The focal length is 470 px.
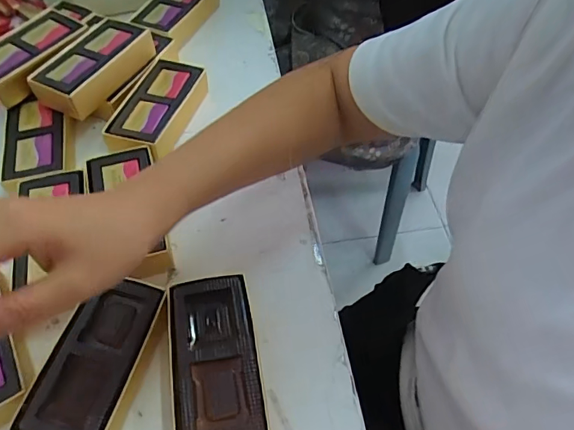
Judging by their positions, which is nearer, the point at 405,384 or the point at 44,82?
the point at 44,82

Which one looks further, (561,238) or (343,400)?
(343,400)

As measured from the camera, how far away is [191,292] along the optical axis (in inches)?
13.25

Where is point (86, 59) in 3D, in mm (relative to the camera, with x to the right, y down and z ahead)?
(-191, -148, 435)

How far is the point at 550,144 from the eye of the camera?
10.00 inches

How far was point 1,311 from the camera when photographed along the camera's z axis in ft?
0.687

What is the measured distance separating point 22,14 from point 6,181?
30.0 centimetres

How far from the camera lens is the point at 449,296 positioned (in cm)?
35.3

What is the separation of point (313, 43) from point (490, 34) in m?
0.558

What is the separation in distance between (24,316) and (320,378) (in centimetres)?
20.3

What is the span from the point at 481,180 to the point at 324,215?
3.083ft

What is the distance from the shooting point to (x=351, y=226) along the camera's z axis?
1.253m

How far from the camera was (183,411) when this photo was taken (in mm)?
297

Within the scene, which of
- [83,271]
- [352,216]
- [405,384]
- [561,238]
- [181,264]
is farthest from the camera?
[352,216]

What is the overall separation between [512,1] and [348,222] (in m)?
1.005

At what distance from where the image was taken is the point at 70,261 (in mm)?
222

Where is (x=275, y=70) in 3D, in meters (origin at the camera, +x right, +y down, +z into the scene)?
(-0.013, -0.165, 0.529)

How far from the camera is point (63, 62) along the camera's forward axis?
1.419ft

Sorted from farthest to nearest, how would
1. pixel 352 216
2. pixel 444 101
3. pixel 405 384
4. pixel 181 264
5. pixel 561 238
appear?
pixel 352 216
pixel 405 384
pixel 181 264
pixel 444 101
pixel 561 238

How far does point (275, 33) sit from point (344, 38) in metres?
0.122

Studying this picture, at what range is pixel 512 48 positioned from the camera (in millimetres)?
258

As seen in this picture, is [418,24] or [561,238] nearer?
[561,238]

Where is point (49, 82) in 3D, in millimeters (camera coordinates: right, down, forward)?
(-217, -121, 416)
